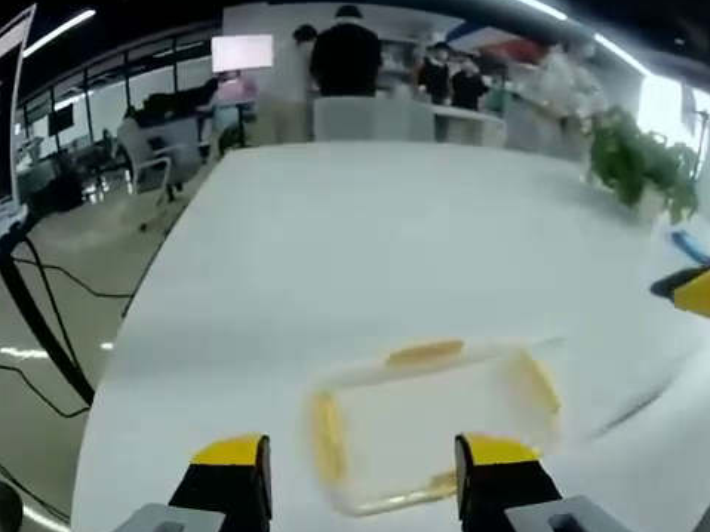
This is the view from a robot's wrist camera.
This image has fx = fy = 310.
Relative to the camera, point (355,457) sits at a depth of 18.9 cm.
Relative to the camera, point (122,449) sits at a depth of 17.3 cm.
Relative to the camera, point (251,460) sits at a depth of 7.9 cm.
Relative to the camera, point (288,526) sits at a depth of 14.3 cm.
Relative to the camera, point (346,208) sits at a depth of 55.9 cm.
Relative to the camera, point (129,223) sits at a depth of 245.1 cm.
